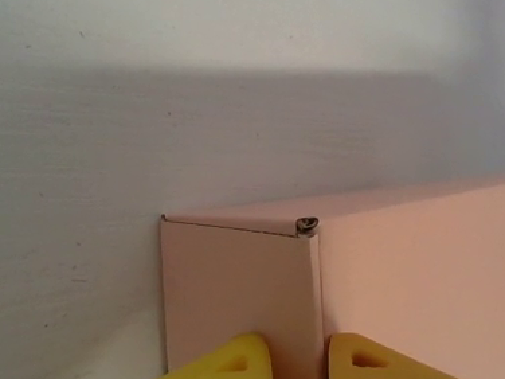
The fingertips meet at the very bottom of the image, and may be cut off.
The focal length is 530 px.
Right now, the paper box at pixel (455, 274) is 4 cm from the gripper tips.
